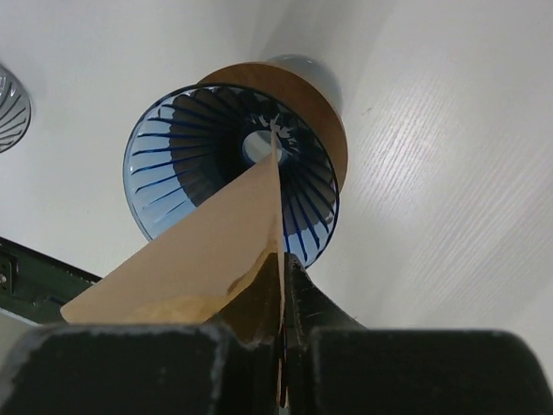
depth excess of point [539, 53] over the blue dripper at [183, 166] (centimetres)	8.5
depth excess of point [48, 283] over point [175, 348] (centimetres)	45.5
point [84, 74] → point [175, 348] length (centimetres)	38.5
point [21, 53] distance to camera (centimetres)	35.2
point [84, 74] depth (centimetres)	35.0
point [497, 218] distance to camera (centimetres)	33.6
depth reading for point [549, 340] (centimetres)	38.6
